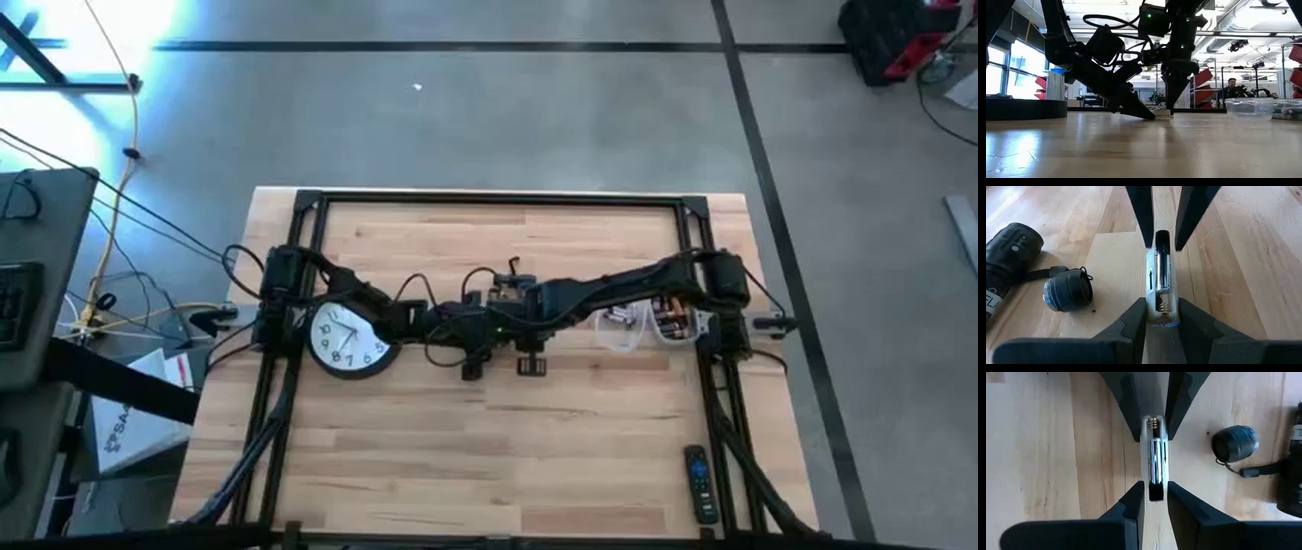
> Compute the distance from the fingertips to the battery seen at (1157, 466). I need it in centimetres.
1.5
